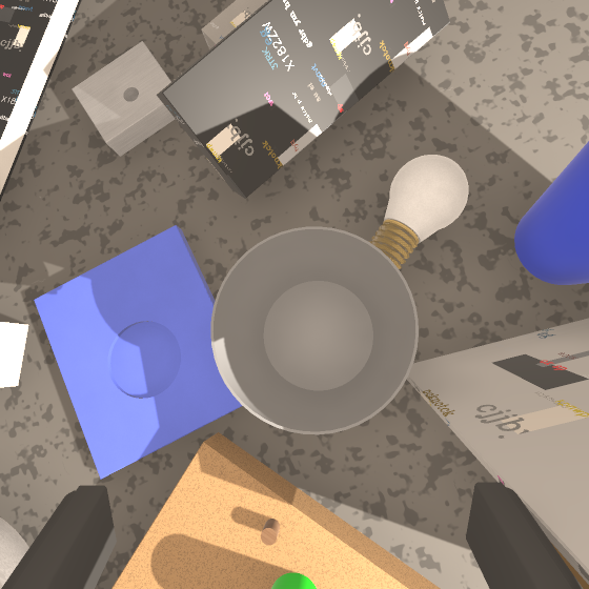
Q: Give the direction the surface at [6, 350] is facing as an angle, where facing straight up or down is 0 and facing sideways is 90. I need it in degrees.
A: 90 degrees.
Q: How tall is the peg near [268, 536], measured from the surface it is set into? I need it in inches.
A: 0.5 in.
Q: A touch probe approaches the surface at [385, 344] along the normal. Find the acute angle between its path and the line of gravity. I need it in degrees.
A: 74 degrees.
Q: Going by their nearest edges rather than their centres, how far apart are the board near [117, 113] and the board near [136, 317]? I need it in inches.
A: 3.0 in.
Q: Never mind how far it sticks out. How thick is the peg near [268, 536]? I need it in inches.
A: 0.3 in.
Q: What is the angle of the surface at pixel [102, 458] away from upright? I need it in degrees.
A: 90 degrees.
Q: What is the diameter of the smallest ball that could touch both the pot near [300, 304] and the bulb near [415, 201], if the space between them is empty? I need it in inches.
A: 0.4 in.
